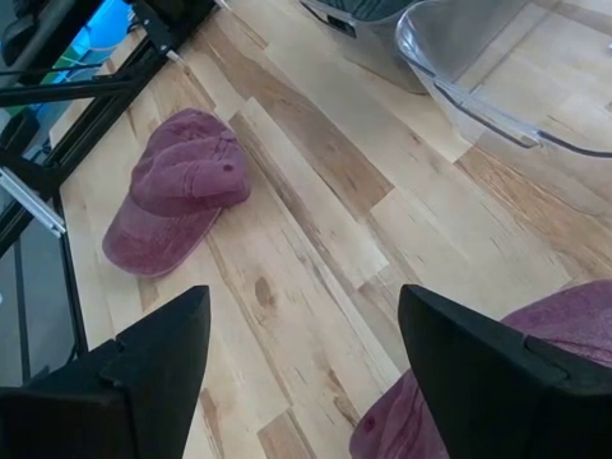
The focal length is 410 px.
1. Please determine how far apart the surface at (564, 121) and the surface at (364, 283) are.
about 18.7 cm
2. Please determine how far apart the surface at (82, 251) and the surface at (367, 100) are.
about 46.0 cm
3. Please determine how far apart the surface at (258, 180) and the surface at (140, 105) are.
about 31.7 cm
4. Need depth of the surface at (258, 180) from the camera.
about 44.7 cm
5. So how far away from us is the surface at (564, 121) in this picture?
about 31.0 cm
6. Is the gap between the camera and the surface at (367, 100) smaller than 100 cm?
yes
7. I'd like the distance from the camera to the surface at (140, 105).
about 63.6 cm
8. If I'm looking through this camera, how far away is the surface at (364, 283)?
about 34.5 cm
